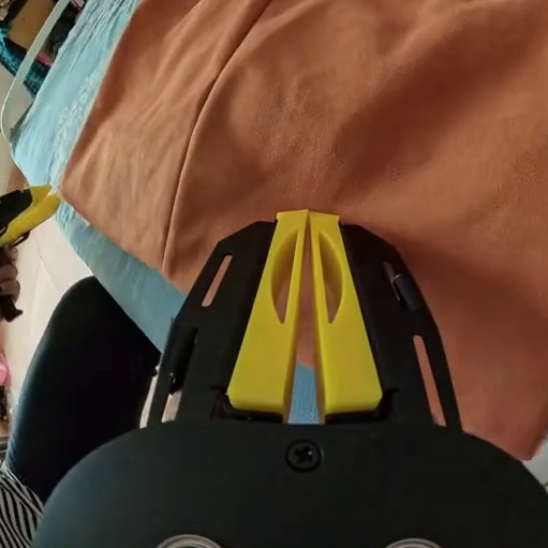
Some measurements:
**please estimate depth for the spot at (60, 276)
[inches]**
70.5 in

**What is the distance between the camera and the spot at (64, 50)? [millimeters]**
715 mm

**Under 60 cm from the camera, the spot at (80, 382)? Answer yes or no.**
Yes

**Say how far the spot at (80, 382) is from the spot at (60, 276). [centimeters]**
183.2 cm

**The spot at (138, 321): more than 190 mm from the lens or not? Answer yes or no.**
Yes

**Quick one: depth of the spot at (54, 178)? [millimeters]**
548 mm

